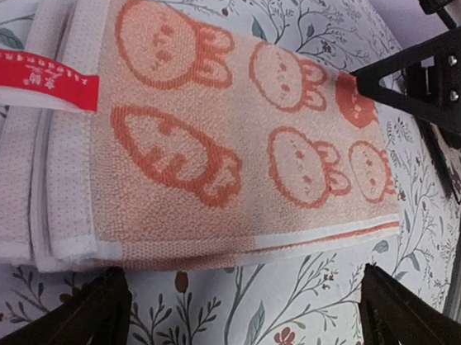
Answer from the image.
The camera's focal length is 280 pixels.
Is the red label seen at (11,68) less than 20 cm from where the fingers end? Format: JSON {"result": true}
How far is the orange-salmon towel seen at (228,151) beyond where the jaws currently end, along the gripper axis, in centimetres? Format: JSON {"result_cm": 5.4}
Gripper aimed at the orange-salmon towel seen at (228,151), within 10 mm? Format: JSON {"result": false}
